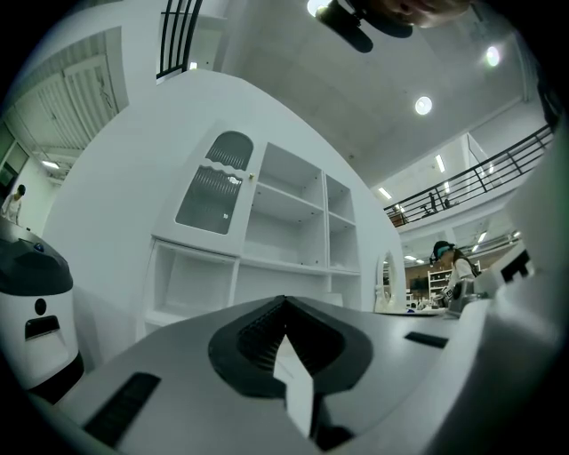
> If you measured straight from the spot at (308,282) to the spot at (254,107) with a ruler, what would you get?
approx 69.8 in
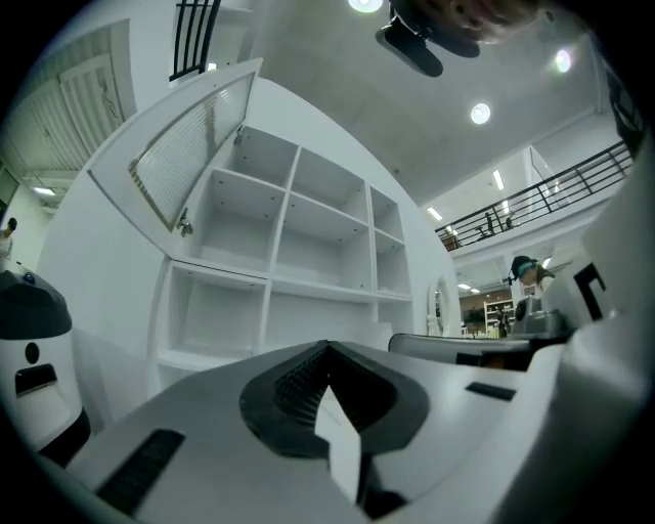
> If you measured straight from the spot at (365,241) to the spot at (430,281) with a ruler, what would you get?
approx 47.2 in
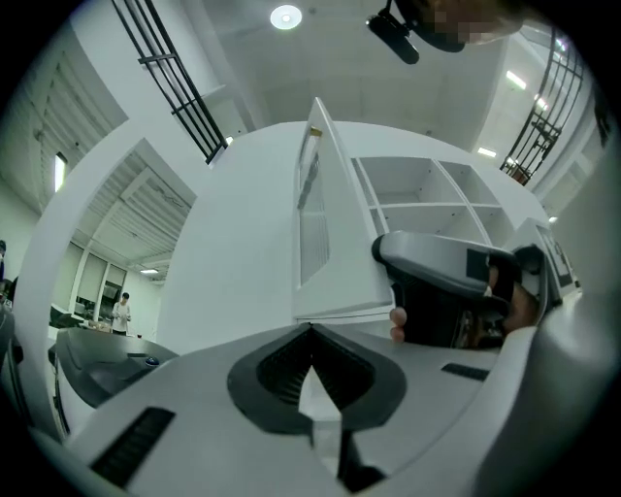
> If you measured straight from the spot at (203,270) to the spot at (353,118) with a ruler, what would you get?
approx 165.8 in
